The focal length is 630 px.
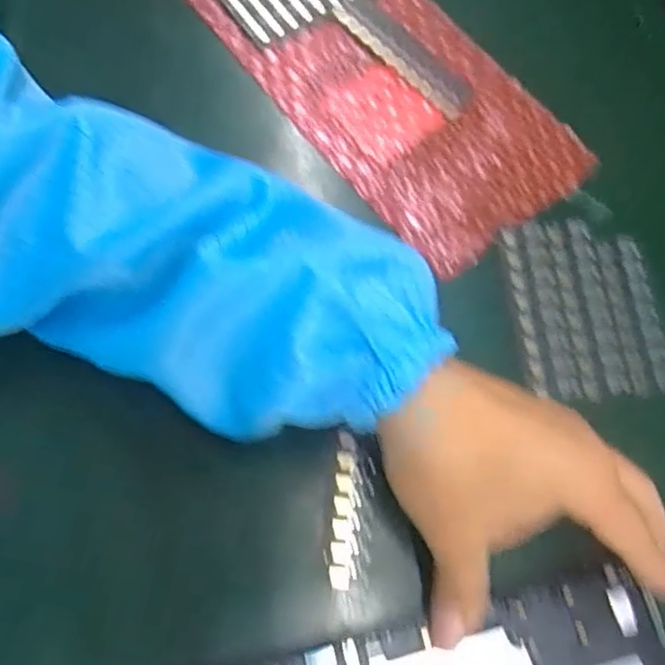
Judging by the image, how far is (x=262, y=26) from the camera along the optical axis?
0.374m

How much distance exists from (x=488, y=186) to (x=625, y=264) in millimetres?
81

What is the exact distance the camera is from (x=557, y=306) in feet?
1.054

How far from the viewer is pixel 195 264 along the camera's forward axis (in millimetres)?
214

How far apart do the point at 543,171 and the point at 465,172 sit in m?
0.044

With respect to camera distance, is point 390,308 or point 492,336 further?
point 492,336

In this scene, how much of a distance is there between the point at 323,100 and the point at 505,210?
0.118 m

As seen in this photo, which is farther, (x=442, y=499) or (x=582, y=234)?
(x=582, y=234)

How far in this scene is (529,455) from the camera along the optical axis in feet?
0.731

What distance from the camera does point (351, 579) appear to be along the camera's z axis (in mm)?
270

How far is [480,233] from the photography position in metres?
0.330

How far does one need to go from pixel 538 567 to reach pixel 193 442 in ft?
0.564

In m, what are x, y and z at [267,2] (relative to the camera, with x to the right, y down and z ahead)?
(-0.039, -0.196, 0.380)

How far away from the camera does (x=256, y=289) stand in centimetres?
20.7

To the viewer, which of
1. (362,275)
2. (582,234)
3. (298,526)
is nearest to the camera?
(362,275)

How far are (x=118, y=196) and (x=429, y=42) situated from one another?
224mm

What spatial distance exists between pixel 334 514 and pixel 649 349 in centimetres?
17.5

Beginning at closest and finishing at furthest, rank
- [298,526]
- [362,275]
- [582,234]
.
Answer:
[362,275] → [298,526] → [582,234]

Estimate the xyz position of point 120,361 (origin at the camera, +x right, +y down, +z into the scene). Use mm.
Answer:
(-84, 11, 247)

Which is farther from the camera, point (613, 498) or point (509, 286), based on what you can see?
point (509, 286)

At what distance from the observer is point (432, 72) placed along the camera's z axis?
365mm

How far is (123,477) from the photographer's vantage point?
313 mm

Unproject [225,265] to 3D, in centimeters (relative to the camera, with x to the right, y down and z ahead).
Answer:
(-3.6, -2.2, 21.2)
